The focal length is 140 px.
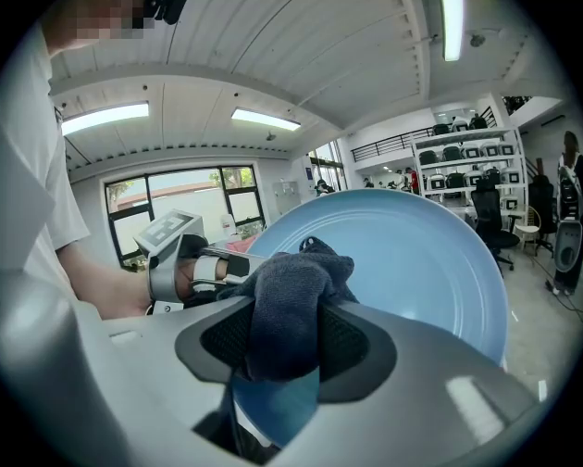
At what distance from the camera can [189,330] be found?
0.05 metres

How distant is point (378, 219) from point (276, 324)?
0.15m

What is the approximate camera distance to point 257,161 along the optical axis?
339.6 centimetres

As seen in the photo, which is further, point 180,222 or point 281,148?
point 281,148

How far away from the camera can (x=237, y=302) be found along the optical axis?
88 mm

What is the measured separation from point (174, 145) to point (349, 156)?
6243mm

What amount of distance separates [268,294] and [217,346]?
0.150 ft

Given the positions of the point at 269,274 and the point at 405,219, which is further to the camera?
the point at 405,219

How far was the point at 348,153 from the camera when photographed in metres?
5.45

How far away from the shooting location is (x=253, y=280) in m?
0.10

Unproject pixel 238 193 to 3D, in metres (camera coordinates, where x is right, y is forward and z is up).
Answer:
(-1.331, 3.290, 1.008)

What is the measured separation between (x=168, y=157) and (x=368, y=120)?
415.7cm

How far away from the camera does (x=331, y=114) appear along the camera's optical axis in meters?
2.27

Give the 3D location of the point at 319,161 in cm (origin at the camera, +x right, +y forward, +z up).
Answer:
(111.9, 506.2, 280.3)

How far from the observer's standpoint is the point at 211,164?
274.5 cm

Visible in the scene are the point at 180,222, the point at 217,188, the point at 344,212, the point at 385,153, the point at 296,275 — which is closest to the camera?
the point at 296,275

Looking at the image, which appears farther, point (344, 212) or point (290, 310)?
point (344, 212)

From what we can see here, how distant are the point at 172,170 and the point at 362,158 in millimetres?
6633

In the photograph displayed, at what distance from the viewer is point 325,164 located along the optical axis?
5.23m

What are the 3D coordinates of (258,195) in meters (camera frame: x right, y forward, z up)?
(-0.882, 3.624, 1.009)

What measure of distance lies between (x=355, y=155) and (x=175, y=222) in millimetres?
6920

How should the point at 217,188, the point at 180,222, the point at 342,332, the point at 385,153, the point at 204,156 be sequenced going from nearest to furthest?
1. the point at 342,332
2. the point at 180,222
3. the point at 204,156
4. the point at 217,188
5. the point at 385,153

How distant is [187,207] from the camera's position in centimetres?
252.8
